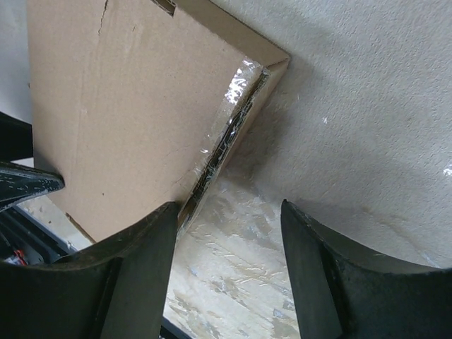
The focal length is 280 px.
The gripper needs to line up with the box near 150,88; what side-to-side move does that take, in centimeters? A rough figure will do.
Close to 4 cm left.
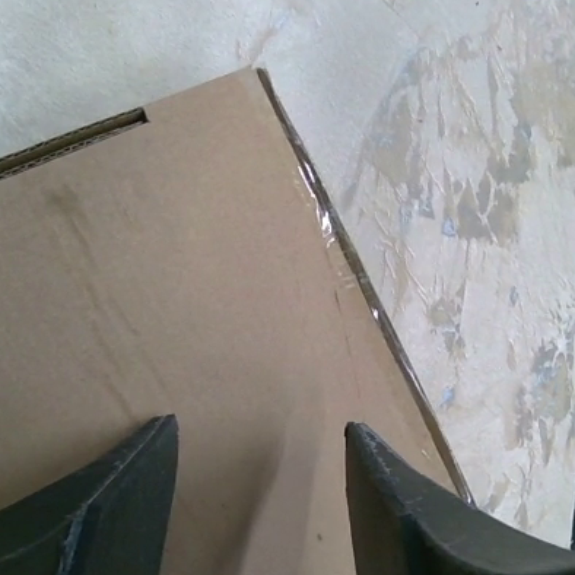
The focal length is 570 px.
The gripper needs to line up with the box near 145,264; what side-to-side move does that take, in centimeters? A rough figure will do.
Close to 3 cm left.
